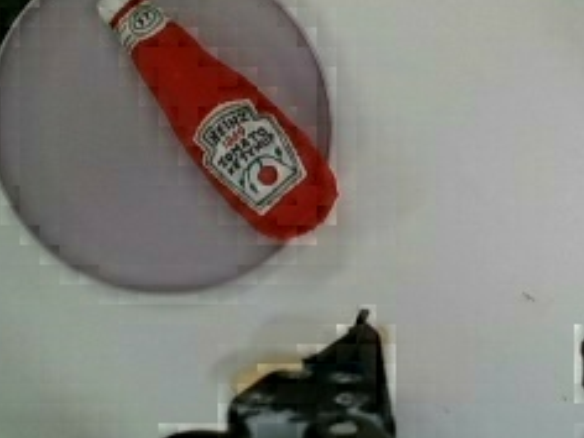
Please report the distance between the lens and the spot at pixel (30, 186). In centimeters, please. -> Approx. 52.5 centimetres.
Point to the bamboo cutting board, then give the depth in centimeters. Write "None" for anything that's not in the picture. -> None
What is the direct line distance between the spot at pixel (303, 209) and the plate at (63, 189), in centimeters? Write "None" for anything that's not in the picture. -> Approx. 16.9 centimetres.
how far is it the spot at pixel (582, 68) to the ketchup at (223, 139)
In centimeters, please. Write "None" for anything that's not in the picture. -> Approx. 27.3 centimetres.
